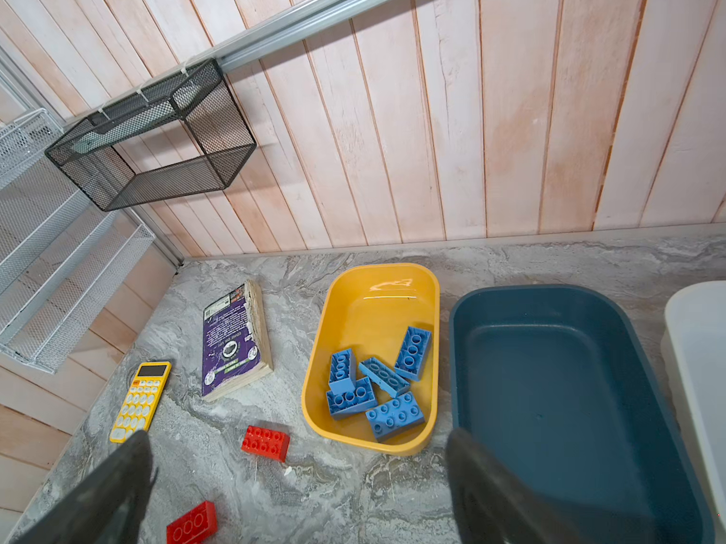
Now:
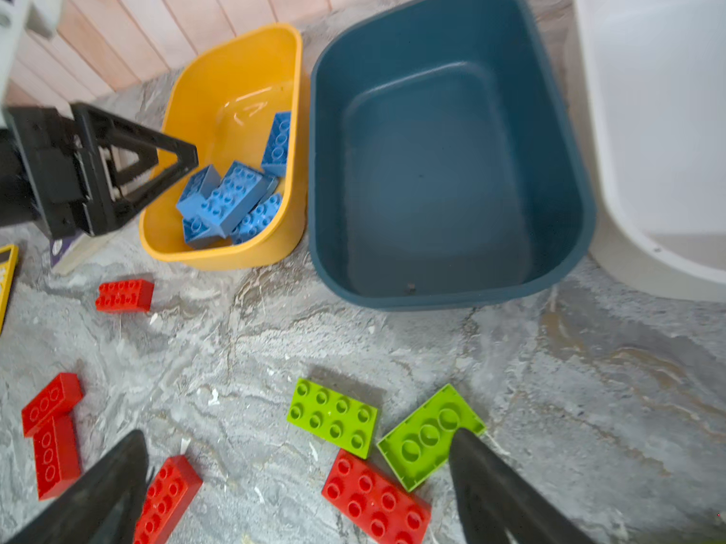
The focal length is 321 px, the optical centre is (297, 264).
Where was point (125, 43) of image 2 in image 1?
[282, 228]
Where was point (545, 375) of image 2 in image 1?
out of view
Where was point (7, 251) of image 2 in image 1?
[163, 366]
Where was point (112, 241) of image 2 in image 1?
[253, 385]
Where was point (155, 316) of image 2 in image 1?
[289, 469]
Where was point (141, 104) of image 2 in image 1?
[284, 272]
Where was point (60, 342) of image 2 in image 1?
[199, 466]
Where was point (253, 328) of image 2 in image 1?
[383, 512]
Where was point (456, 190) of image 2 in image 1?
[573, 439]
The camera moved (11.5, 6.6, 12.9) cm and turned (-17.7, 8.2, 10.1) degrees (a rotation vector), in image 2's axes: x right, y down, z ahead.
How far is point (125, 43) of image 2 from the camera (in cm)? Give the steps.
Same point in image 1: (282, 228)
Lens distortion: small, but non-square pixels can throw off triangulation
Depth by eye ≈ 51.9 cm
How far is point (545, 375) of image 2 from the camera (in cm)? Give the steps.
Same point in image 1: out of view, so can't triangulate
Depth by eye ≈ 20.7 cm
